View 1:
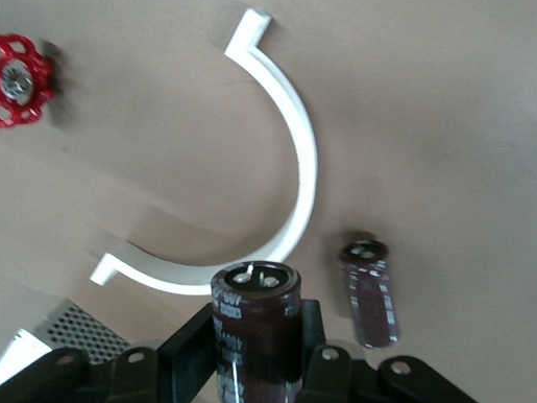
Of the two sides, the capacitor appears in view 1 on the right.
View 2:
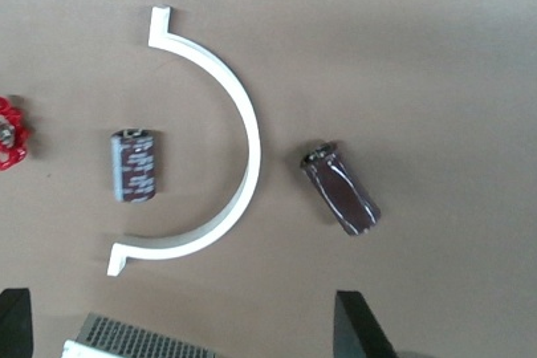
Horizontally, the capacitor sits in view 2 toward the left.
